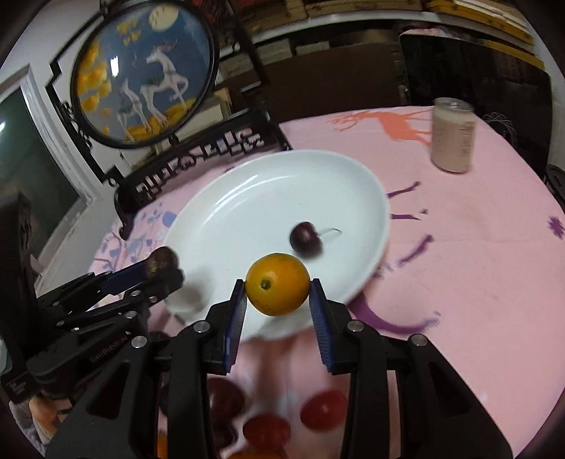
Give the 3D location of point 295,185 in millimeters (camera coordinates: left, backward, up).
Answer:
(-20, -281, 59)

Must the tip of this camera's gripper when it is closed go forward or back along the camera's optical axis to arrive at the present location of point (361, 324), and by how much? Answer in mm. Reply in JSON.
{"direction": "back", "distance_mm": 52}

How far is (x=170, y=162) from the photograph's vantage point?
37.8cm

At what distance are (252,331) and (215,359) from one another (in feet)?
0.31

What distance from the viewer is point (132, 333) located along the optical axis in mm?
89

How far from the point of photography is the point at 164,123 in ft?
1.06

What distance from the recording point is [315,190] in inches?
10.27

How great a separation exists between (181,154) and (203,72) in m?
0.17

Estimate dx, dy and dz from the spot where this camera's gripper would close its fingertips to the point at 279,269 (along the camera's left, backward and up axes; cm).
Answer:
(0.1, 1.5, 1.6)

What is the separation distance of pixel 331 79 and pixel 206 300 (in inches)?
39.64

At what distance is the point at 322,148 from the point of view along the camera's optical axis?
1.128 ft

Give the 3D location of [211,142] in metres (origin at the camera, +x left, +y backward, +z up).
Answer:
(0.128, -0.372, 0.165)

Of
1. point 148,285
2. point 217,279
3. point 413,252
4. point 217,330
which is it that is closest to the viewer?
point 217,330

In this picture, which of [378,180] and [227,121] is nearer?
[378,180]

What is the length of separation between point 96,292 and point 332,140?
0.39 metres

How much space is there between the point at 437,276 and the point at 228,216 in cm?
25.5

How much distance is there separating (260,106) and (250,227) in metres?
0.23

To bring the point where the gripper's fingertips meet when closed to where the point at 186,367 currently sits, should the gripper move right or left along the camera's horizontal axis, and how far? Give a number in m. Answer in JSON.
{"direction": "left", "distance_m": 0.031}

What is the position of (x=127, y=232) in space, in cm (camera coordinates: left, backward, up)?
(32.6, -38.3, -0.4)

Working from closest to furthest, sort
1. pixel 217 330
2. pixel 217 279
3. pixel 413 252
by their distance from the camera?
pixel 217 330 < pixel 413 252 < pixel 217 279

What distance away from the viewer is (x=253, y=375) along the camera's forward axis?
0.478 ft

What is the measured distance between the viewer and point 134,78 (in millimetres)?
247

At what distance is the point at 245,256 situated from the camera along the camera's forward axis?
232 mm

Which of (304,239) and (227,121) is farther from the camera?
(227,121)

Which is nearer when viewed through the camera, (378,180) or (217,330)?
(217,330)

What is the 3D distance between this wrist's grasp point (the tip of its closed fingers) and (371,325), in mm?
80

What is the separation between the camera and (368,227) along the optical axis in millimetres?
187
